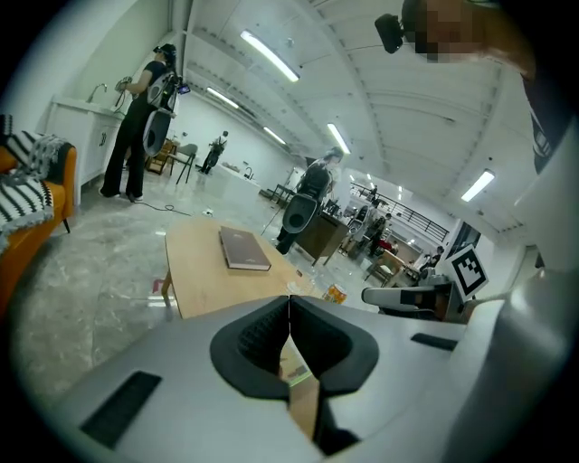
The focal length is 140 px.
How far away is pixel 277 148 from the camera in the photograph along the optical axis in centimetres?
506.7

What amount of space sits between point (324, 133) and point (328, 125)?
1194 mm

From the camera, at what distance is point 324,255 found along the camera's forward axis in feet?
6.689

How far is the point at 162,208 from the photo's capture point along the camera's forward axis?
1.275 metres

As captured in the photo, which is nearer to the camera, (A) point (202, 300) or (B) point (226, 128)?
(A) point (202, 300)

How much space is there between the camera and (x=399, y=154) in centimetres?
254.8

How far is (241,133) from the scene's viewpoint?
14.351 feet

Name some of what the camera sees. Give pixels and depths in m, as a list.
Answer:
- brown book (245, 249): 0.525 m

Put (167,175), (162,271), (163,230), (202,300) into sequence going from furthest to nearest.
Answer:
(167,175), (163,230), (162,271), (202,300)

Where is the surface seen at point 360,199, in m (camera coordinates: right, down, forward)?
(2.732, -1.131, 4.688)

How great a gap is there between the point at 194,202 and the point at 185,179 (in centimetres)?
128.2

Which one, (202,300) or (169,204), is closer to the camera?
(202,300)

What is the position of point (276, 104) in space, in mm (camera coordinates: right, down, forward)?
(-321, -3722, 3210)

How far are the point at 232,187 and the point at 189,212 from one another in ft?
4.380

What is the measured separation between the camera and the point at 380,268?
273.7cm

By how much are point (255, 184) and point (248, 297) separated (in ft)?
9.905

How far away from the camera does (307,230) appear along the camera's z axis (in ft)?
6.925

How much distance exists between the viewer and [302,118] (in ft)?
10.558
